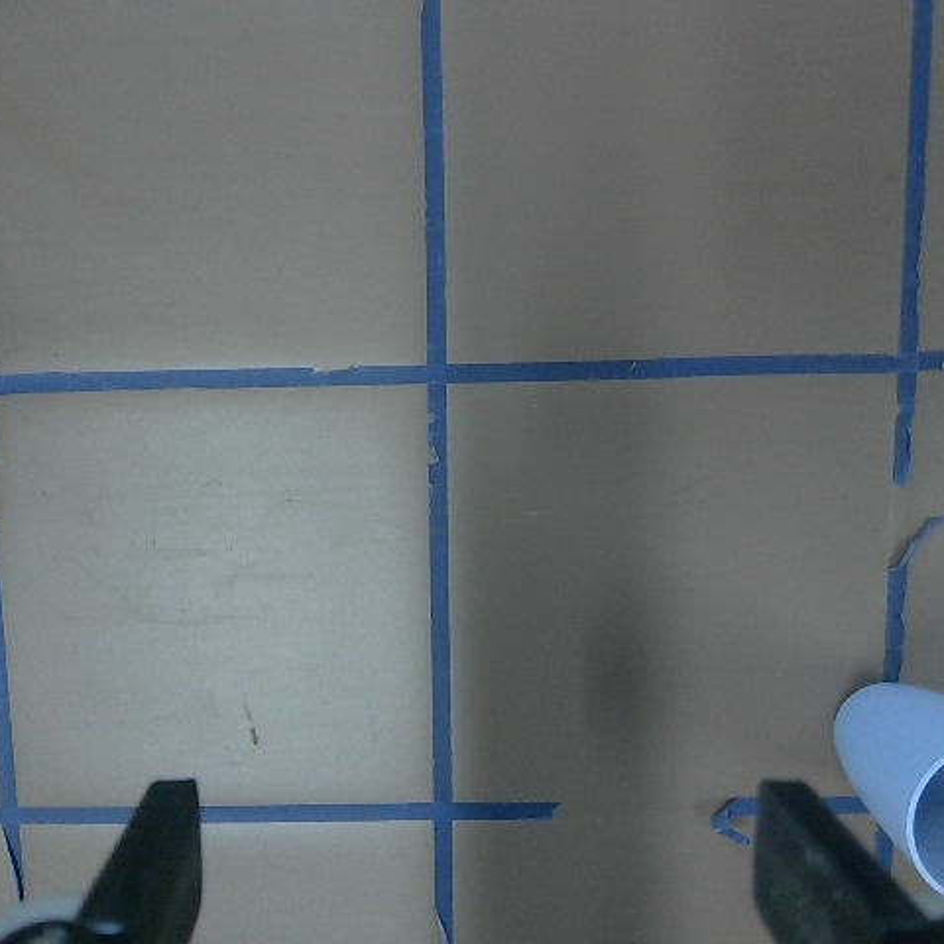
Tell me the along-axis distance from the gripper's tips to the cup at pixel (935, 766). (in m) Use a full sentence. To be level with the cup at pixel (935, 766), the gripper must still advance 0.217 m.
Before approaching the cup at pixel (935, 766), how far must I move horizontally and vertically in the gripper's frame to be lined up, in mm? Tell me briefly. Go 212 mm to the right and 90 mm down.
